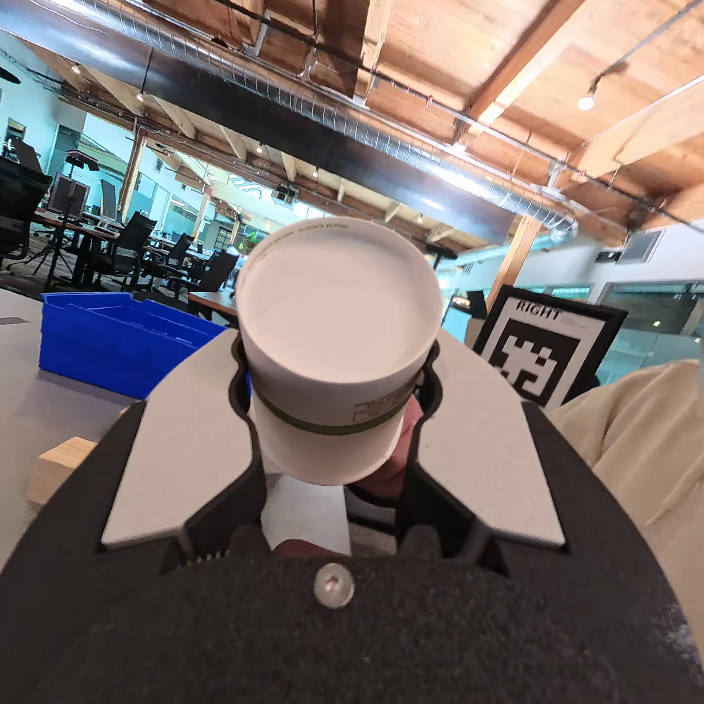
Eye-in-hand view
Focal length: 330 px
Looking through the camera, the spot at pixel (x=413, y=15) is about 284.6 centimetres away.
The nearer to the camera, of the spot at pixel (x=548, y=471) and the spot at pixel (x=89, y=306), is the spot at pixel (x=548, y=471).
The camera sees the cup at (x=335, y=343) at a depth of 9.3 centimetres.
